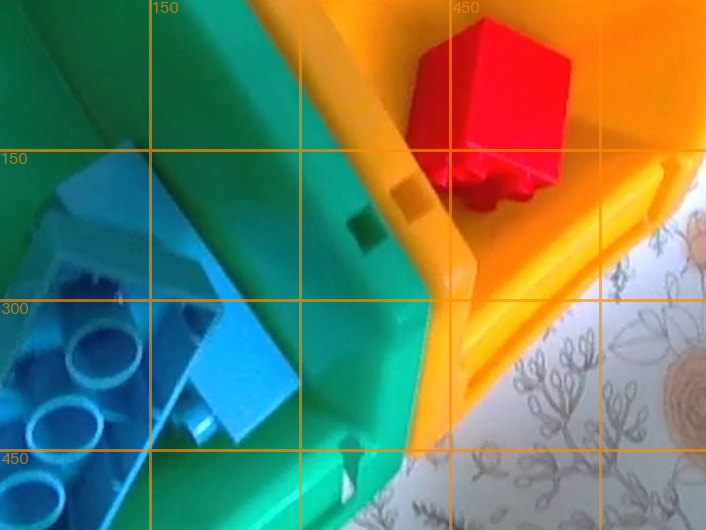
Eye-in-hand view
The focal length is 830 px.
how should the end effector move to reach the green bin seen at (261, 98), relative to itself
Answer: I can touch the green bin seen at (261, 98) with my fingertips by moving 1.4 cm to the left, 1.9 cm up and 5.9 cm forward.
